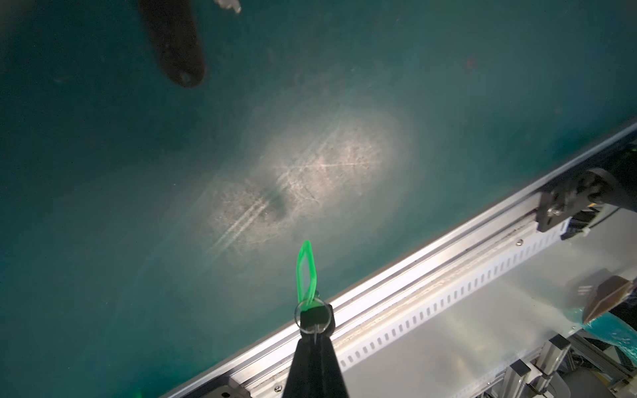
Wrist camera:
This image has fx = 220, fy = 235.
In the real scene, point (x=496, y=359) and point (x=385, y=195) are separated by 577 millimetres, point to point.
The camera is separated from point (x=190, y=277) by 173 millimetres.
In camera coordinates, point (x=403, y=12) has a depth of 137 millimetres.
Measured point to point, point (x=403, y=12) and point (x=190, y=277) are 224 millimetres apart.
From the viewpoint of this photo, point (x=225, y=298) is 193 millimetres away.
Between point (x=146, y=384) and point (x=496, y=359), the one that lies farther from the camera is point (x=496, y=359).
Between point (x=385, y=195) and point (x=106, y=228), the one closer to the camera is point (x=106, y=228).
